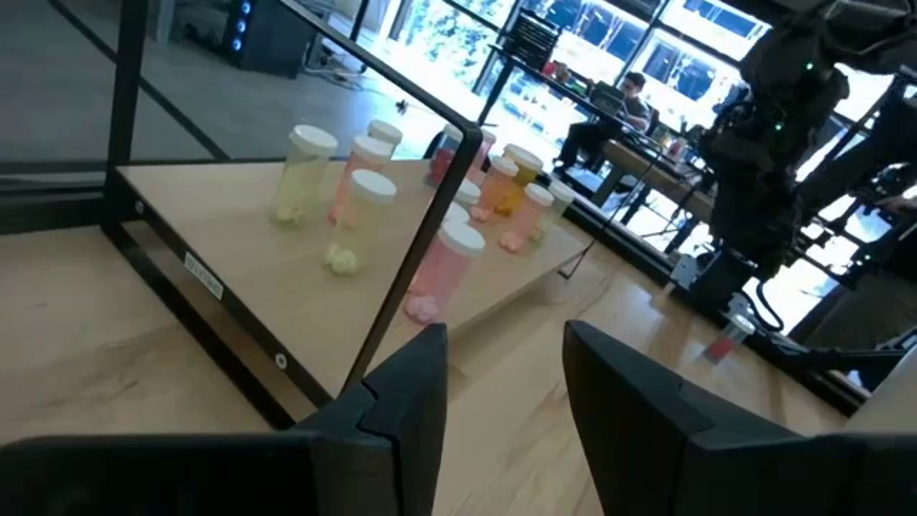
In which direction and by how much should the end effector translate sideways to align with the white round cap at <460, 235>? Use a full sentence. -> Lining my fingers up with the white round cap at <460, 235> takes a sideways move of 0.5 inches to the left.
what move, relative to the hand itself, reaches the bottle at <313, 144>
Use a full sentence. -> The fingertips will meet the bottle at <313, 144> after a gripper-frame move of 4.0 inches to the left, 1.1 inches up and 7.6 inches forward.
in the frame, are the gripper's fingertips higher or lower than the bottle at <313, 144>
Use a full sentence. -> In the frame, the gripper's fingertips appear lower than the bottle at <313, 144>.
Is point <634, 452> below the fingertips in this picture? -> Yes.
